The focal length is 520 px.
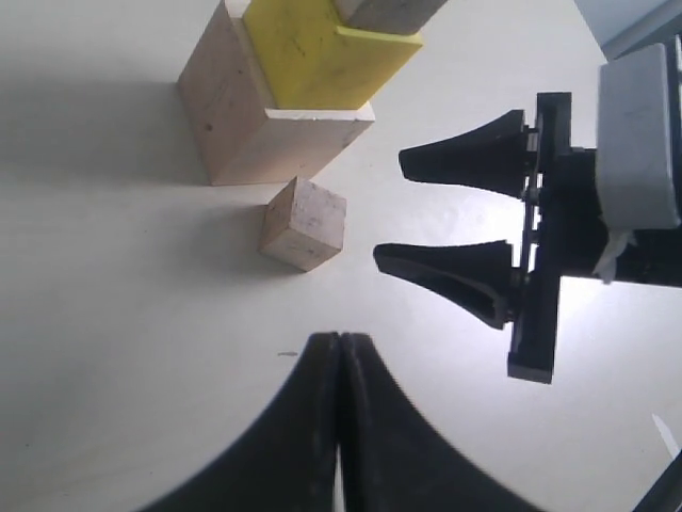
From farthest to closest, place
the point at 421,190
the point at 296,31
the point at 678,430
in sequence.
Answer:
the point at 678,430, the point at 421,190, the point at 296,31

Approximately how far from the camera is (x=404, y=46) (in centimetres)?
26.7

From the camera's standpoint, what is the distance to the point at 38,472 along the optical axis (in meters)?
0.226

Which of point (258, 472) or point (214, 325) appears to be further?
point (214, 325)

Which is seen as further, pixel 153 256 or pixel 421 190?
pixel 421 190

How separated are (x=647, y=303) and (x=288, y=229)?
483 millimetres

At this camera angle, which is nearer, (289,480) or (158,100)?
(289,480)

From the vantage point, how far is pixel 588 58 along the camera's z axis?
31.77 inches

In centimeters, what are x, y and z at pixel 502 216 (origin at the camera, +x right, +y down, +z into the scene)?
(15.7, -1.6, 50.5)

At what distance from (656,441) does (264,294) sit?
0.419 m

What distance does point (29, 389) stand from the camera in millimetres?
235

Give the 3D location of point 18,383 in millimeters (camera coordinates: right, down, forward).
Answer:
(-142, 67, 234)

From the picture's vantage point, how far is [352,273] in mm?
368

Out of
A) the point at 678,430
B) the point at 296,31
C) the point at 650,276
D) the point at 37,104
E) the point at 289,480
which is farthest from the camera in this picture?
the point at 678,430

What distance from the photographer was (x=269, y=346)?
1.018 ft

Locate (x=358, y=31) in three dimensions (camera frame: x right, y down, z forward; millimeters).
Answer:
(9, -93, 244)

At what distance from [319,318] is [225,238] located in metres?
0.079

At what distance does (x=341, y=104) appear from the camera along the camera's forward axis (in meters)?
0.299

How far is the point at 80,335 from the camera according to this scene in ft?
0.839

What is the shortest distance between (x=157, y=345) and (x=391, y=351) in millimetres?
159

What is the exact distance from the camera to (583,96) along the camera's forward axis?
2.406 feet

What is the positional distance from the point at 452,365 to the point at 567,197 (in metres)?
0.191

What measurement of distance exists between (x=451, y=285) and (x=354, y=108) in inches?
4.71
